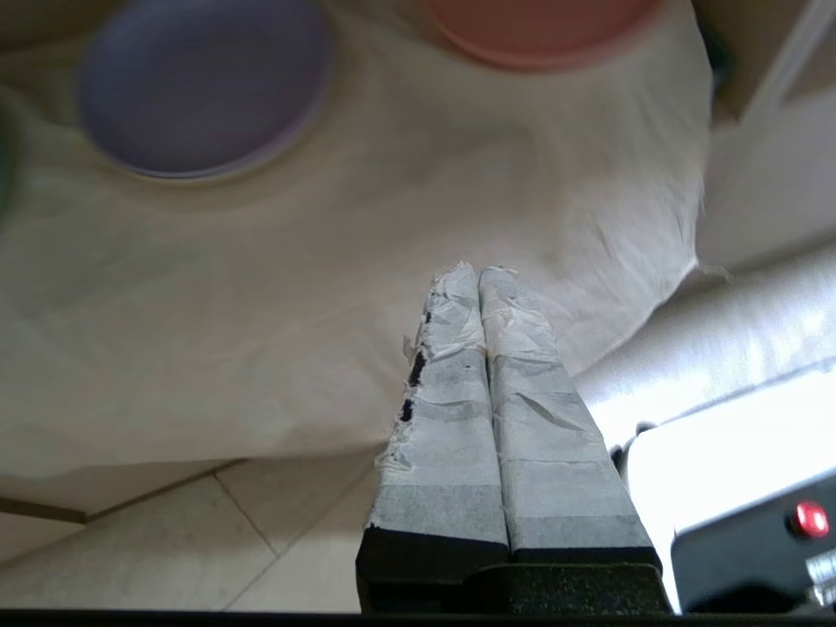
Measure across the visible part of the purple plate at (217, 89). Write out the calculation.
Actual size: about 19.4 cm
Endpoints: (79, 89), (324, 89)
Apparent size = 324 - 79 = 245 px
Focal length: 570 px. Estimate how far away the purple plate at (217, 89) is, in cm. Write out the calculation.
Distance = focal length * actual size / apparent size = 570 * 19.4 / 245 = 45.1 cm
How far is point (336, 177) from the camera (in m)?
0.426
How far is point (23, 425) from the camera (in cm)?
42.5
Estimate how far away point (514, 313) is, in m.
0.112
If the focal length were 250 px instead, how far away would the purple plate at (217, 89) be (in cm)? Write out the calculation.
Distance = focal length * actual size / apparent size = 250 * 19.4 / 245 = 19.8 cm
